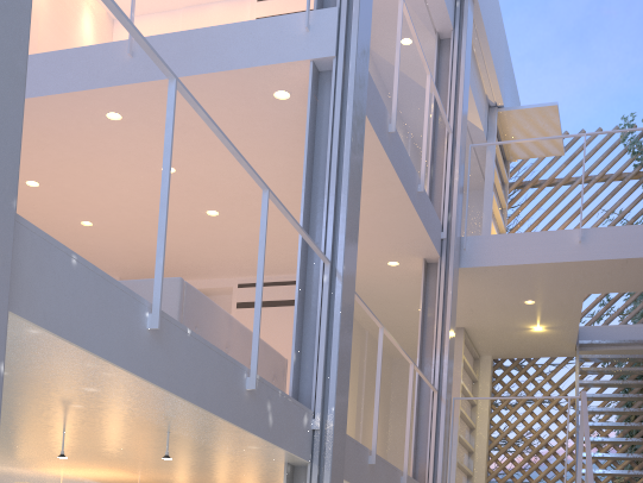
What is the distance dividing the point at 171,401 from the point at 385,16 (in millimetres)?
3603

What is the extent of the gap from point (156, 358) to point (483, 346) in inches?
189

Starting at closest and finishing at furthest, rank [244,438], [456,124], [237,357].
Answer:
[244,438], [237,357], [456,124]

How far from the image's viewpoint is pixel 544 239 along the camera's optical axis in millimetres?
5226

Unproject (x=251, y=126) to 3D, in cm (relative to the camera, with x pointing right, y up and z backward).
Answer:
(-27, 40, -401)

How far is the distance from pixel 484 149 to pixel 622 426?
205 cm

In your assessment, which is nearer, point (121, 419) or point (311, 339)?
point (121, 419)

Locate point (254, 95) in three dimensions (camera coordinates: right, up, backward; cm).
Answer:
(-24, 48, -379)

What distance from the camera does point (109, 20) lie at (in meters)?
5.61

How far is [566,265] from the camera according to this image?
520 cm

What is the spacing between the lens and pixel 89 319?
1.88 metres

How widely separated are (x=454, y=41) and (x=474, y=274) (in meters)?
1.15

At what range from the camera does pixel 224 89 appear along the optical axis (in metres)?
3.76

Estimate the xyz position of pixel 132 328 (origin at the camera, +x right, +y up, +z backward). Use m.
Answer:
(-0.39, -0.17, -2.03)

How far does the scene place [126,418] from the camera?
8.22 feet

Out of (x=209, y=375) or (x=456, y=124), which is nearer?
(x=209, y=375)

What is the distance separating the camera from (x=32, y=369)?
2033 millimetres

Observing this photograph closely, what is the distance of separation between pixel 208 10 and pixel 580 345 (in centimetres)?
310

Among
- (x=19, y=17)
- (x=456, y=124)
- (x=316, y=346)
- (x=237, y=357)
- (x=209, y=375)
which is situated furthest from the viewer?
(x=456, y=124)

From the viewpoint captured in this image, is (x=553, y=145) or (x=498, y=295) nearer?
(x=498, y=295)

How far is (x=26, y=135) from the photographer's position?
4.16 metres

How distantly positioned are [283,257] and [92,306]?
134 inches

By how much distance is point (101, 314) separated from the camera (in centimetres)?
192
